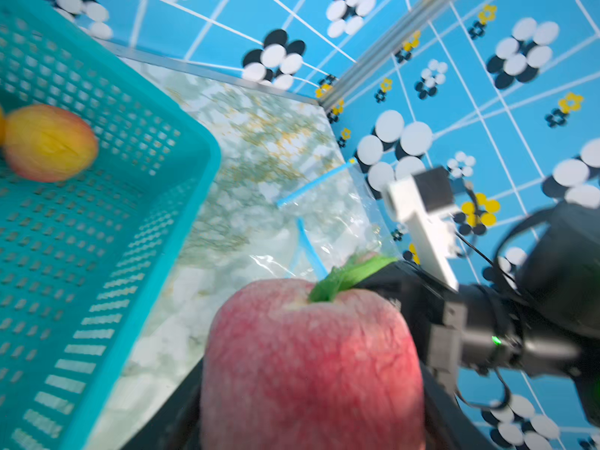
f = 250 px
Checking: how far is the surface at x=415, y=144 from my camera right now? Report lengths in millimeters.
638
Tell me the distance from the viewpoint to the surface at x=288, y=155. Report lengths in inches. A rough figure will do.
22
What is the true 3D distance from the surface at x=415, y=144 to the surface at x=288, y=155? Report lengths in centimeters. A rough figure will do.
34
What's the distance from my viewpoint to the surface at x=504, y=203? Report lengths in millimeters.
543
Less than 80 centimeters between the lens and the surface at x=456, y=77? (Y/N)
Y.
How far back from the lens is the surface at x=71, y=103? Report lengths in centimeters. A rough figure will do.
27
